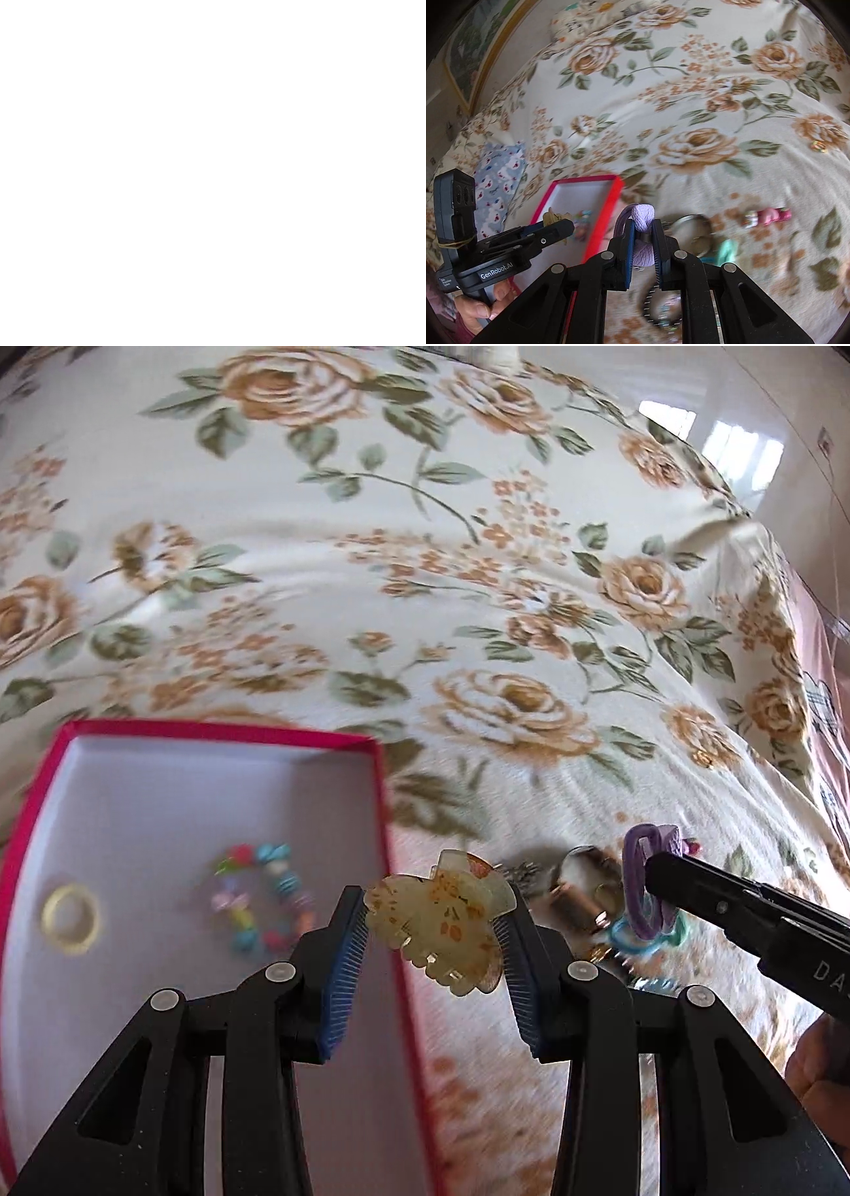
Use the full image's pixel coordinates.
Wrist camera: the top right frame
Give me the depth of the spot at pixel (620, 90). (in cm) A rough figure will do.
44
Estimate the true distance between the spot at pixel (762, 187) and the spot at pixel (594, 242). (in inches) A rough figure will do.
10
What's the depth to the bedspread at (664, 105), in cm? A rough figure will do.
41
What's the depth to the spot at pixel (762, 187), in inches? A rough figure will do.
7
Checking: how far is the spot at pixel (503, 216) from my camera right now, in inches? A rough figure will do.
20
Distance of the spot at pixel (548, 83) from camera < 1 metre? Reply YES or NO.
YES.
